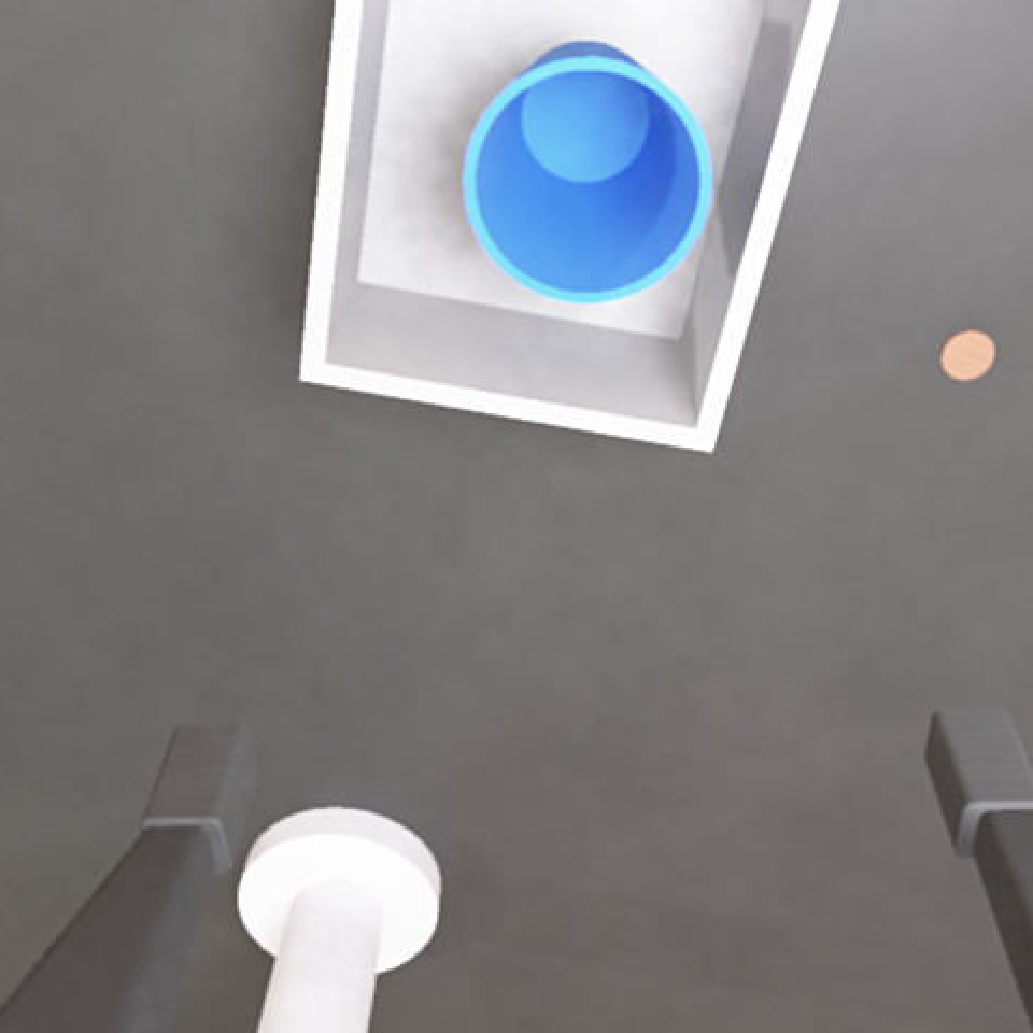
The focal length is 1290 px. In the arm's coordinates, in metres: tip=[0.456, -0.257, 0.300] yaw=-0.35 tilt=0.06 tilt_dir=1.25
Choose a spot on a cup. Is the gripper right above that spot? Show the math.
Cup: at (588, 175)
Where the gripper would land: (578, 136)
Gap right in the picture ≈ 0.003 m
Gap up in the picture ≈ -0.013 m
Picture right, in the arm's axes = (cos(yaw), sin(yaw)) = (cos(-0.35), sin(-0.35)) = (0.939, -0.343)
Picture up, in the arm's axes = (-sin(yaw), cos(yaw)) = (0.343, 0.939)
Move = gap right × picture right + gap up × picture up = 0.003 × (0.939, -0.343) + (-0.013) × (0.343, 0.939) = (-0.002, -0.013) m
Goal = tip + move = (0.456, -0.257) + (-0.002, -0.013) = (0.454, -0.270) m
Length of the move = √((-0.002)² + (-0.013)²) = 0.013 m
Lined up (within 0.02 m)? 0.013 < 0.02, so yes
